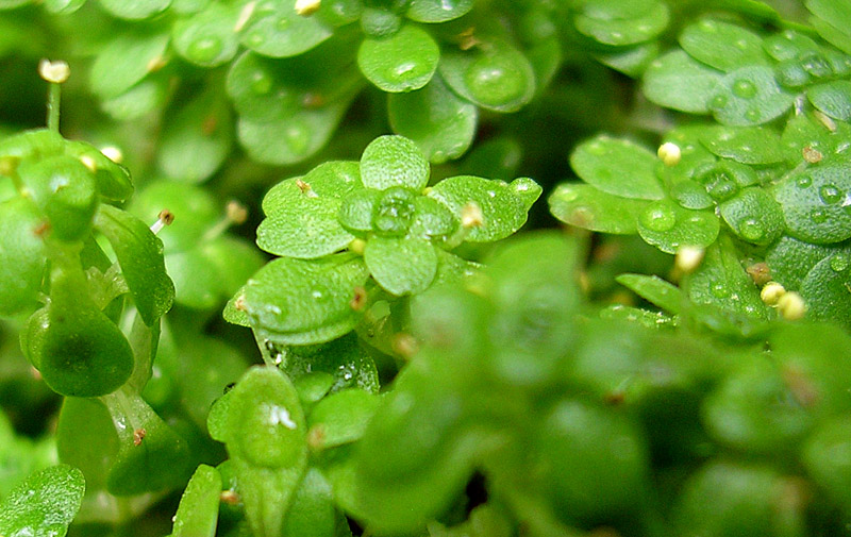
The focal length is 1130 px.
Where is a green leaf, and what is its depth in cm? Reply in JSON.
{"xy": [305, 298], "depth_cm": 4.1}
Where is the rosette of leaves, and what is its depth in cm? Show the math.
Position in the image: (367, 237)
Edges: (231, 309), (529, 180)
Size in pixels = √((529 - 231)² + (309 - 180)²) = 325 px
True size ≈ 1.2 cm
Distance = focal length · true size / size in pixels = 1130 · 1.2 / 325 = 4.2 cm
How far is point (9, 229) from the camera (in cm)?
3.8
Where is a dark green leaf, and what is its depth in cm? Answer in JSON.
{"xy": [138, 261], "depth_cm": 4.1}
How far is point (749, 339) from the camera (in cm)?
3.9
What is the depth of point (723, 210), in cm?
4.6
